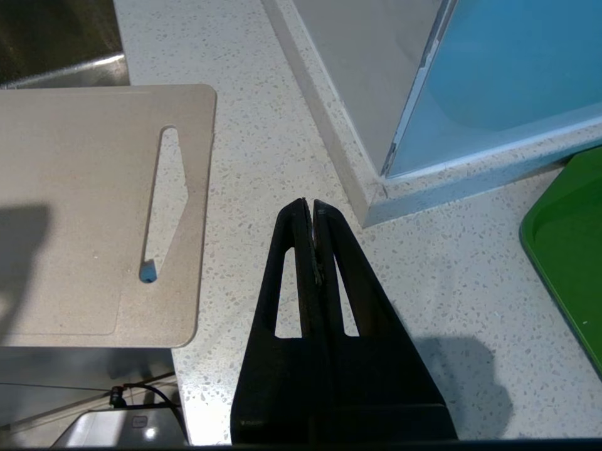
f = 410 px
camera range to pixel x=496, y=416: 27 centimetres
measured depth of pixel x=89, y=112: 36 centimetres
pixel x=88, y=45 z distance from camera: 65 centimetres
distance to pixel x=453, y=141 minus distance to pixel x=568, y=29: 7 centimetres
